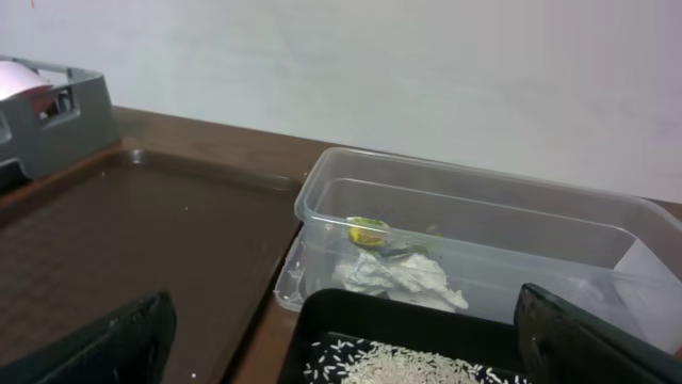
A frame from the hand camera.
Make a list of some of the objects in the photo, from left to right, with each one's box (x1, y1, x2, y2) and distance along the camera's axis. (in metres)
brown serving tray: [0, 150, 301, 383]; 0.366 m
gray plastic basket: [0, 55, 119, 179]; 0.485 m
clear plastic container: [275, 148, 682, 352]; 0.345 m

